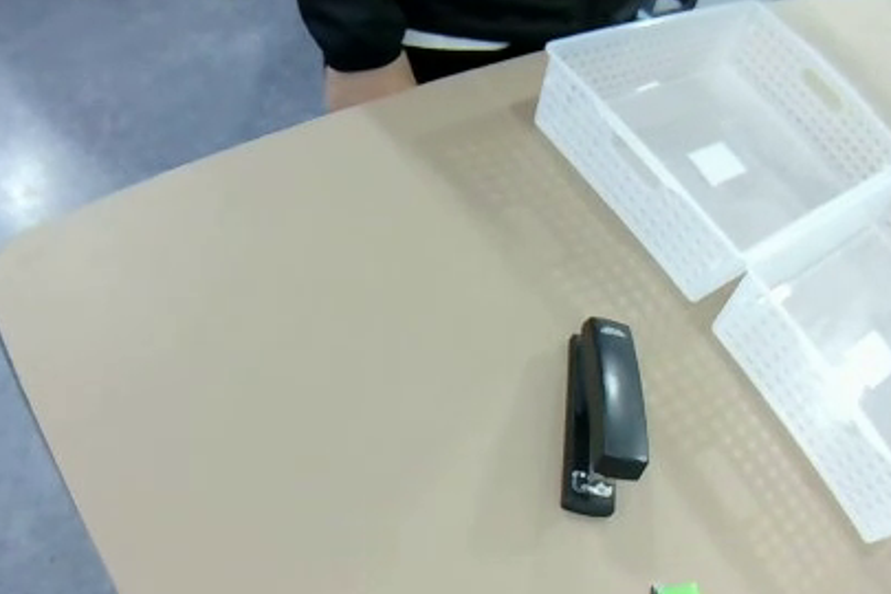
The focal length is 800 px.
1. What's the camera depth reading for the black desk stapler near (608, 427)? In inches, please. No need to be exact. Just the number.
17
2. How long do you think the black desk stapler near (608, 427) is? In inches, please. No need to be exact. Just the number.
5
